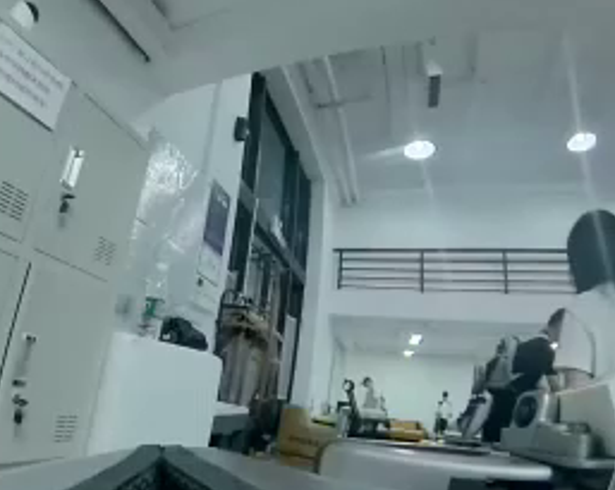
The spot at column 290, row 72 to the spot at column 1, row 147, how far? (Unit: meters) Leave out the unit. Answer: 4.476
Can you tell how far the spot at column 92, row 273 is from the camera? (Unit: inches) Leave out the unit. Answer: 29.3
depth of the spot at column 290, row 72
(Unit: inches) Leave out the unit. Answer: 177.3
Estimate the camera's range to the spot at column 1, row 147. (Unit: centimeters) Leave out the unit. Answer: 50.4
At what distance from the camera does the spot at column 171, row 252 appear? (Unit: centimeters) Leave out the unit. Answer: 111.2
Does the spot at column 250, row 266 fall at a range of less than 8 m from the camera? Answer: yes
